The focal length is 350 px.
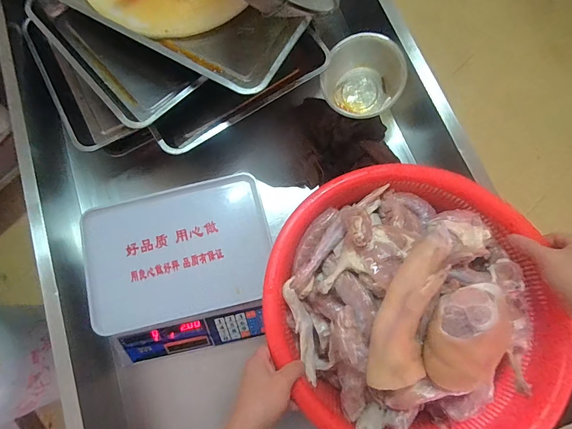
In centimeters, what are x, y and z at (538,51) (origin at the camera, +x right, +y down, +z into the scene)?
(96.9, -63.0, 142.4)

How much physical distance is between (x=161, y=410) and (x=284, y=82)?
68.9 cm

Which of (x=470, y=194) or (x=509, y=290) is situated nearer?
(x=509, y=290)

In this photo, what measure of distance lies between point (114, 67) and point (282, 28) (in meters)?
0.323

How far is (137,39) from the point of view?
55.3 centimetres

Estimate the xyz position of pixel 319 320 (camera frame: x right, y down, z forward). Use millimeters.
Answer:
(48, 160, 529)

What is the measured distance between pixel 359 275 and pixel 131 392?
1.563ft

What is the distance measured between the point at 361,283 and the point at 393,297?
0.058 meters

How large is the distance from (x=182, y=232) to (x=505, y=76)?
4.737 ft

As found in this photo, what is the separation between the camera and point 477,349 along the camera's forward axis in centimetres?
41.5

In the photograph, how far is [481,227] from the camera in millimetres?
535

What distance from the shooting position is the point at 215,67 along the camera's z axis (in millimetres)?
594

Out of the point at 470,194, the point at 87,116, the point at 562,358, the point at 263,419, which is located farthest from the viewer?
the point at 87,116

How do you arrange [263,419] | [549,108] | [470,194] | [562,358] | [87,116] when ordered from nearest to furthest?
[263,419] < [562,358] < [470,194] < [87,116] < [549,108]

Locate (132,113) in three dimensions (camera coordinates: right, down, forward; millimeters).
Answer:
(-274, -179, 600)

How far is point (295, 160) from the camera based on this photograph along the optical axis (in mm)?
744

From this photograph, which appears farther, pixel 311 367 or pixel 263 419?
pixel 311 367

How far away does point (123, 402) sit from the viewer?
0.609 metres

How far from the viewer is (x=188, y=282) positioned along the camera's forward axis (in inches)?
23.01

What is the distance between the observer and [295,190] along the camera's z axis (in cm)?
74.8

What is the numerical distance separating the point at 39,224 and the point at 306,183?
19.80 inches

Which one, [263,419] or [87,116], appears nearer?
[263,419]

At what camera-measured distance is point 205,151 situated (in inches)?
30.11
